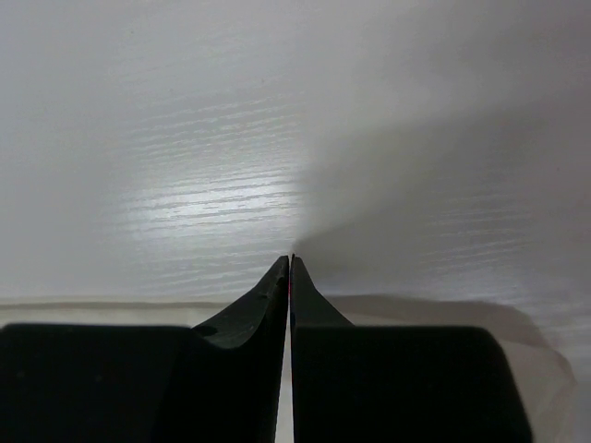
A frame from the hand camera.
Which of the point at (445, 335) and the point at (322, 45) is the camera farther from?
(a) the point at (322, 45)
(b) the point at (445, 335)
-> a
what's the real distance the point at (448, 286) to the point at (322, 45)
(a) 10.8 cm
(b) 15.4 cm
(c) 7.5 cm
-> a
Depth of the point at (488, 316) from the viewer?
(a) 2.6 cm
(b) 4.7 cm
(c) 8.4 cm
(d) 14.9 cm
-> d
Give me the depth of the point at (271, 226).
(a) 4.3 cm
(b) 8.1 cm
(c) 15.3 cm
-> c
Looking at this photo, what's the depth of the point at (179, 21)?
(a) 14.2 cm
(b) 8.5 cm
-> a
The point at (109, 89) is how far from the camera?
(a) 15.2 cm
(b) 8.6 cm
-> a
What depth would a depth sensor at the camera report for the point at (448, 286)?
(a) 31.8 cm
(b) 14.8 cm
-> b
